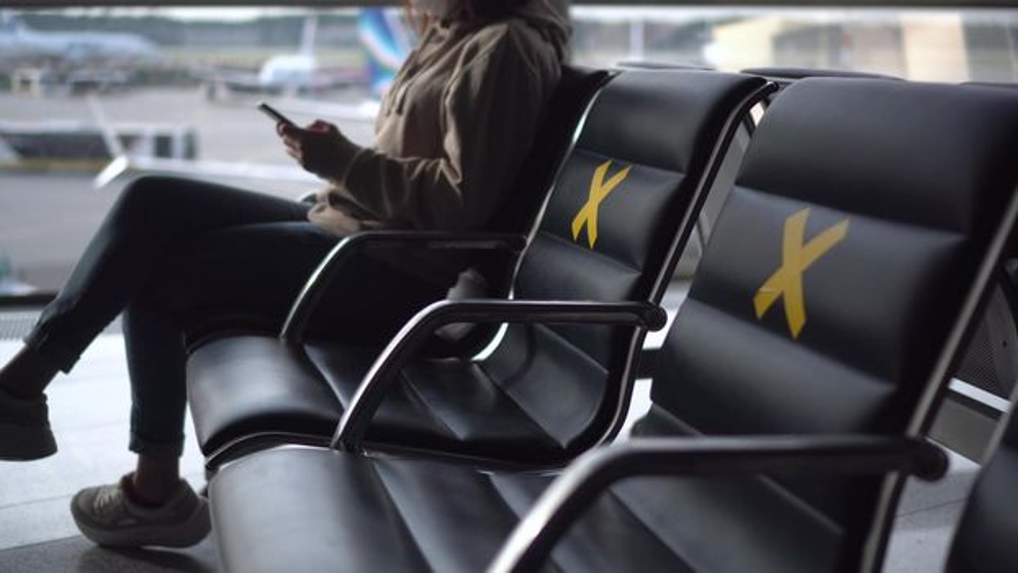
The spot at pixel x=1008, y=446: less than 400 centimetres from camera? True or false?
true
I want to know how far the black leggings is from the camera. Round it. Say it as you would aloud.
two hundred sixty-two centimetres
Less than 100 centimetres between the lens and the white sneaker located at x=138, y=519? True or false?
false
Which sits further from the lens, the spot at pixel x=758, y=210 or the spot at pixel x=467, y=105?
the spot at pixel x=467, y=105
